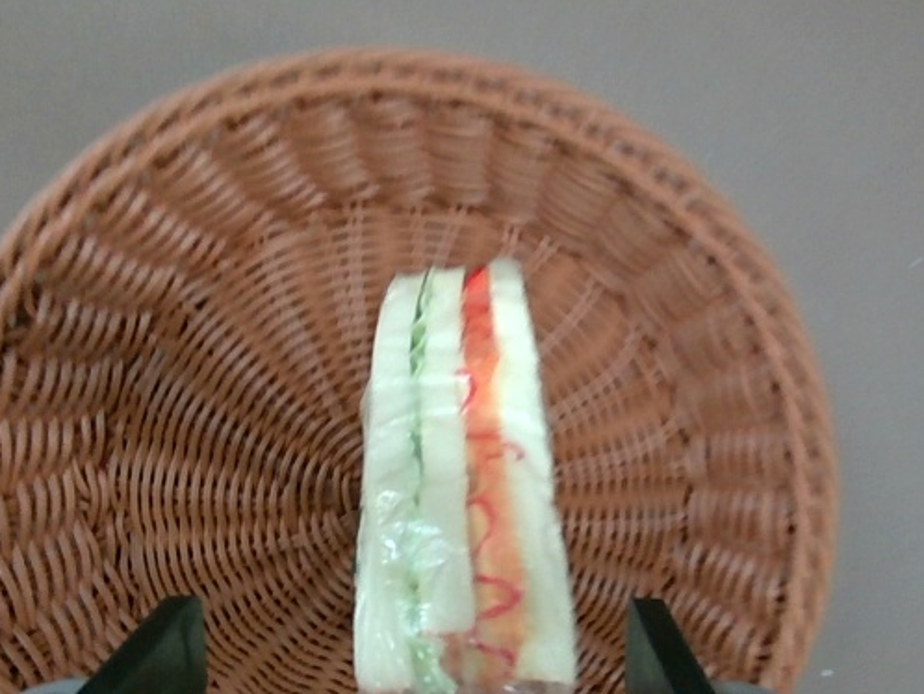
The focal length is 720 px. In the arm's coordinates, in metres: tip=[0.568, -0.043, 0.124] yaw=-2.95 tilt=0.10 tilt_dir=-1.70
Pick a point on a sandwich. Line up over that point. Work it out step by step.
Sandwich: pixel (461, 501)
Going straight down, the gripper lands at: (421, 609)
Gap right in the picture ≈ 0.010 m
Gap up in the picture ≈ 0.022 m
Picture right, in the arm's axes = (cos(yaw), sin(yaw)) = (cos(-2.95), sin(-2.95)) = (-0.982, -0.190)
Picture up, in the arm's axes = (-sin(yaw), cos(yaw)) = (0.190, -0.982)
Move = gap right * picture right + gap up * picture up = 0.010 * (-0.982, -0.190) + 0.022 * (0.190, -0.982) = (-0.006, -0.024) m
Target = tip + move = (0.568, -0.043) + (-0.006, -0.024) = (0.562, -0.067) m
Distance to move = sqrt((-0.006)^2 + (-0.024)^2) = 0.025 m
Lined up before moving (within 0.02 m)? 0.025 >= 0.02, so no
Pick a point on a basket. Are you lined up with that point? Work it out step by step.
Basket: pixel (119, 390)
Going straight down, the gripper lands at: (421, 609)
Gap right in the picture ≈ -0.114 m
Gap up in the picture ≈ 0.042 m
Picture right, in the arm's axes = (cos(yaw), sin(yaw)) = (cos(-2.95), sin(-2.95)) = (-0.982, -0.190)
Picture up, in the arm's axes = (-sin(yaw), cos(yaw)) = (0.190, -0.982)
Move = gap right * picture right + gap up * picture up = -0.114 * (-0.982, -0.190) + 0.042 * (0.190, -0.982) = (0.120, -0.020) m
Target = tip + move = (0.568, -0.043) + (0.120, -0.020) = (0.688, -0.063) m
Distance to move = sqrt(0.120^2 + (-0.020)^2) = 0.122 m
Lined up (within 0.02 m)? 0.122 >= 0.02, so no
